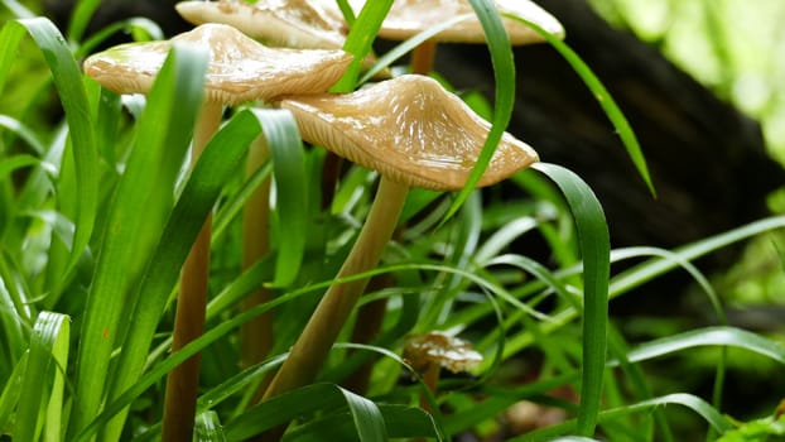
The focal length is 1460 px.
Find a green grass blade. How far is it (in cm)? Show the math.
Position in the image: (181, 240)
Edges: (118, 424), (241, 111)
Size in the image = √((241 − 118)² + (424 − 111)²) = 336 px
Actual size ≈ 8.2 cm
Distance = focal length × actual size / size in the image = 1460 × 8.2 / 336 = 35.6 cm
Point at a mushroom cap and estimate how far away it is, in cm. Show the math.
Position in the image: (224, 67)
Edges: (85, 62), (345, 70)
Size in the image = √((345 − 85)² + (70 − 62)²) = 260 px
Actual size ≈ 6.6 cm
Distance = focal length × actual size / size in the image = 1460 × 6.6 / 260 = 37.1 cm
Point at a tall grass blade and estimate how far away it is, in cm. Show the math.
Position in the image: (134, 227)
Edges: (73, 432), (191, 49)
Size in the image = √((191 − 73)² + (432 − 49)²) = 401 px
Actual size ≈ 9.4 cm
Distance = focal length × actual size / size in the image = 1460 × 9.4 / 401 = 34.2 cm
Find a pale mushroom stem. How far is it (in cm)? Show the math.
Position in the image: (250, 255)
Edges: (260, 137), (260, 387)
Size in the image = 387 − 137 = 250 px
Actual size ≈ 8.1 cm
Distance = focal length × actual size / size in the image = 1460 × 8.1 / 250 = 47.3 cm
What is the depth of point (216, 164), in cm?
35.2
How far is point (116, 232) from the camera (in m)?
0.360
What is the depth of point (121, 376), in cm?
38.5
